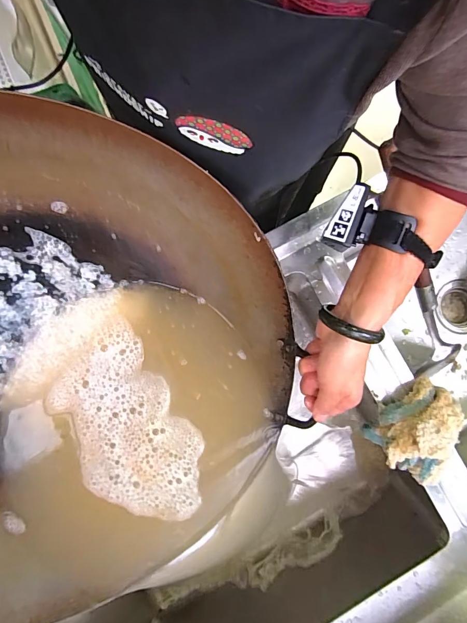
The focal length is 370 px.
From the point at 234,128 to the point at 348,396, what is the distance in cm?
26.3

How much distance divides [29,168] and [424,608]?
66.1 cm

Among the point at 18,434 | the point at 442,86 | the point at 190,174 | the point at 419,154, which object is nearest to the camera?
the point at 442,86

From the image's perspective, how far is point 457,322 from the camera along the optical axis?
0.775 m

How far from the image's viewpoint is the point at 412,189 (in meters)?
0.312

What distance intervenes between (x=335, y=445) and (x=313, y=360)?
426 millimetres

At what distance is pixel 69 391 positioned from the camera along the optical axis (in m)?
0.467

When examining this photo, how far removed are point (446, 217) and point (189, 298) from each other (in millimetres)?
301

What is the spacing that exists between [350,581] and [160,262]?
1.911ft

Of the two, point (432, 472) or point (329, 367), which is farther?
point (432, 472)

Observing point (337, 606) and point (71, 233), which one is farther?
point (337, 606)

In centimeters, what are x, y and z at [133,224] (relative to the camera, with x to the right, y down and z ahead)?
(-10.4, -9.9, 41.2)

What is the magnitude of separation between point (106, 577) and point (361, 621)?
31.3cm

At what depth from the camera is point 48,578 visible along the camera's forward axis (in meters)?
0.451

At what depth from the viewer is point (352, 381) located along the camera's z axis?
348mm

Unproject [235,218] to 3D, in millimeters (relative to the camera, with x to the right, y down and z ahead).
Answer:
(6, -95, 360)

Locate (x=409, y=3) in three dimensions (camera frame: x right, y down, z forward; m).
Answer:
(0.088, -0.154, 0.160)

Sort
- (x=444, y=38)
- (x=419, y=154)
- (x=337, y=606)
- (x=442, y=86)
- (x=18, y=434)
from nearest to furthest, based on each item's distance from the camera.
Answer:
(x=444, y=38)
(x=442, y=86)
(x=419, y=154)
(x=18, y=434)
(x=337, y=606)

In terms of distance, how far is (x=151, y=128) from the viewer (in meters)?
0.309

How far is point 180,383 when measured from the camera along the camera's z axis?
1.504 ft

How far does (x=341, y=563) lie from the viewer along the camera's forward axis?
0.636 m

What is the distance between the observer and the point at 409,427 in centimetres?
42.8
